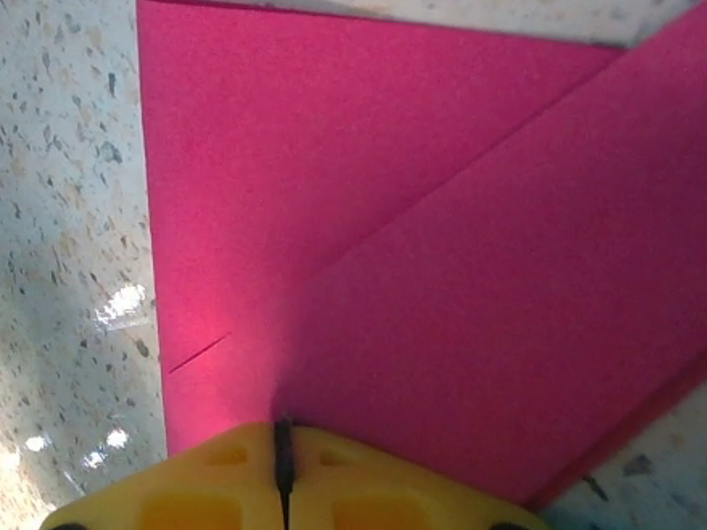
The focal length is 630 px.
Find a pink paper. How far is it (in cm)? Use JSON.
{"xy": [482, 337], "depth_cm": 6.4}
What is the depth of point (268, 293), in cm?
8.4
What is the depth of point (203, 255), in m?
0.092
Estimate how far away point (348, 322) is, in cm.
7.6
